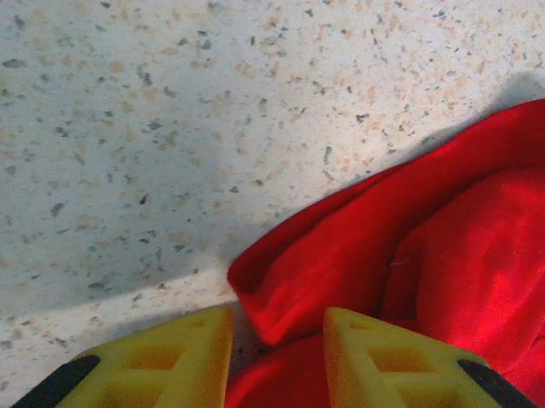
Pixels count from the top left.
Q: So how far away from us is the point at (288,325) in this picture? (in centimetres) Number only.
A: 11.7
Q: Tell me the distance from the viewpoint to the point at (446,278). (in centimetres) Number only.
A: 11.4
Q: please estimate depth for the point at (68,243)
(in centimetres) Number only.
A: 9.7
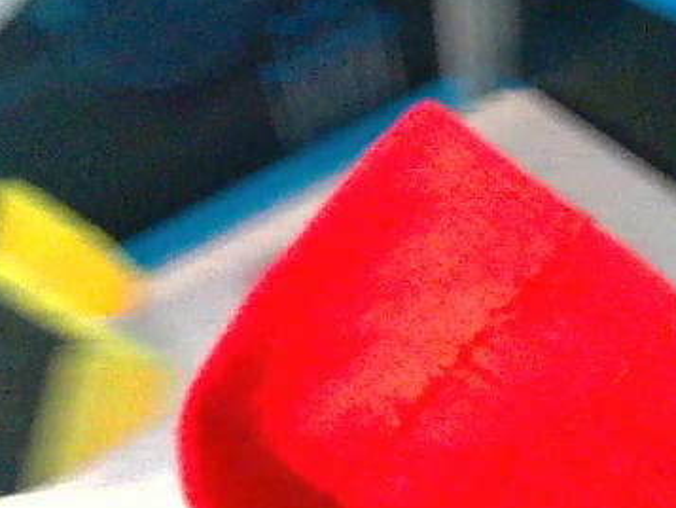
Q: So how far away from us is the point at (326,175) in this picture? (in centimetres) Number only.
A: 72.5
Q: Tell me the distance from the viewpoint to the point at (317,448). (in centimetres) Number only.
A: 6.1
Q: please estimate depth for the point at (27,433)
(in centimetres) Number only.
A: 15.8
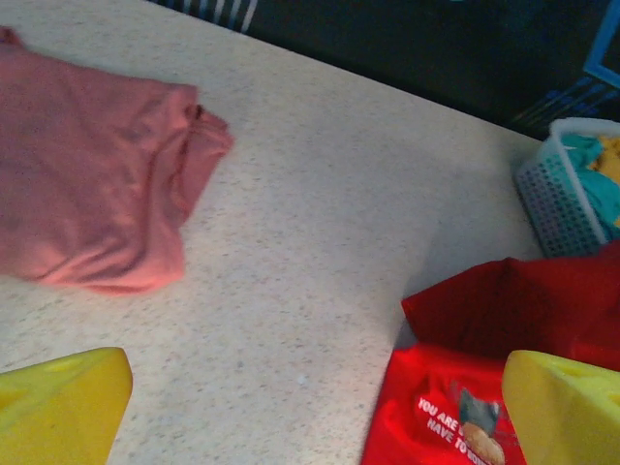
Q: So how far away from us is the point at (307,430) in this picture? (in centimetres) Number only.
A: 35.8
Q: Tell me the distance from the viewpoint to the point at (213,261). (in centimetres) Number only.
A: 37.3
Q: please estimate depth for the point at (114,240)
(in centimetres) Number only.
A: 30.8
